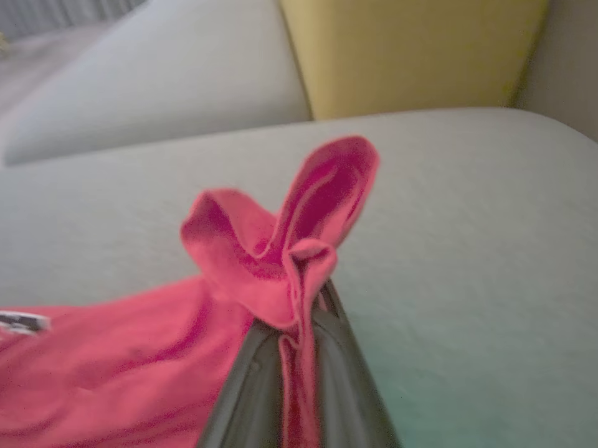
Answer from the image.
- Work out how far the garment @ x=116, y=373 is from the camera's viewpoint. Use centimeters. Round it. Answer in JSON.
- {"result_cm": 15}
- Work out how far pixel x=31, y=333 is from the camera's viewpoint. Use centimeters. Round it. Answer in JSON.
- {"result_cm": 16}
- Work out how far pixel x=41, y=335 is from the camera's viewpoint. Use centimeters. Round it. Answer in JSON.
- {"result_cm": 16}
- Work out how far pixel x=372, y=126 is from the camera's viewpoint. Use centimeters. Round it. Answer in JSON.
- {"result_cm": 35}
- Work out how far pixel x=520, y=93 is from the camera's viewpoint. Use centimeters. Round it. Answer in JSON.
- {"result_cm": 50}
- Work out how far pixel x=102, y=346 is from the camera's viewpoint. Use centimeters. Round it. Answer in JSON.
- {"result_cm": 15}
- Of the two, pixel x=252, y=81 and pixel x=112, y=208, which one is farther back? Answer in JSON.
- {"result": "pixel x=252, y=81"}
